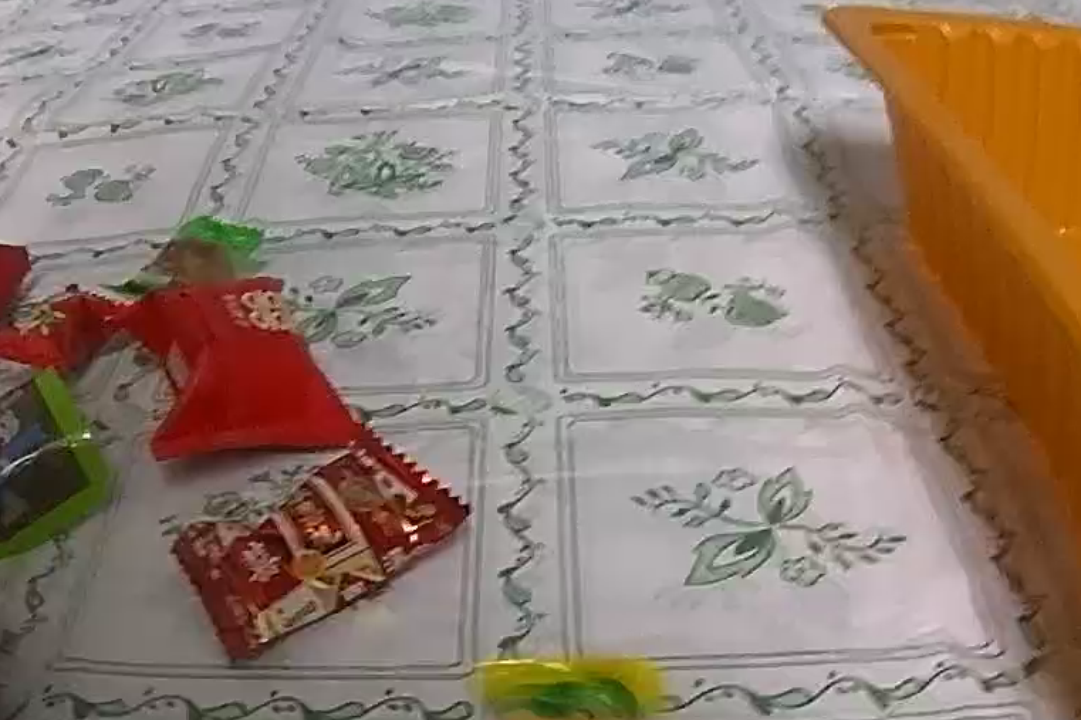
Suppose the picture is shown in a mirror. Does the red packet at pixel 351,526 then appear on the left? no
If the photo were mistakenly rotated 180 degrees and then flipped top-to-bottom, which side of centre would the red packet at pixel 351,526 be on, left or right? right
